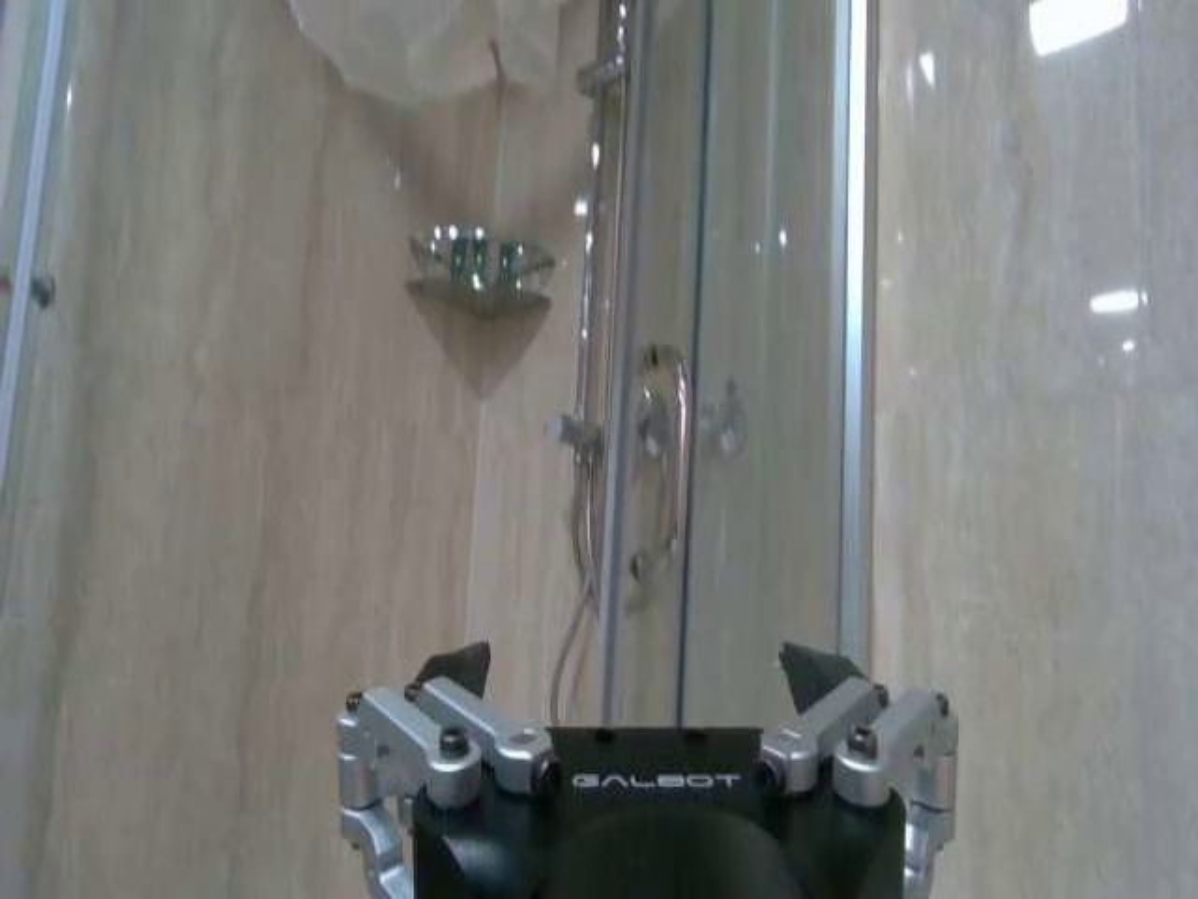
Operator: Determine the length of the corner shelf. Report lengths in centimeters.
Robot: 29
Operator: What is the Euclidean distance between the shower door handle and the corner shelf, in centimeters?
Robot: 88
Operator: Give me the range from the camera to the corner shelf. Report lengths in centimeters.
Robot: 131
